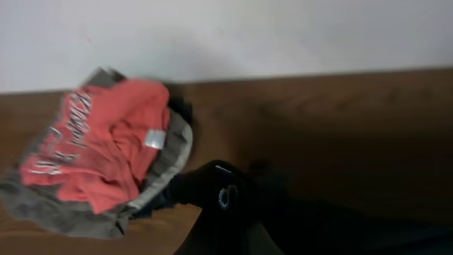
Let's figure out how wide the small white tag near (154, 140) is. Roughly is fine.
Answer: 0.03 m
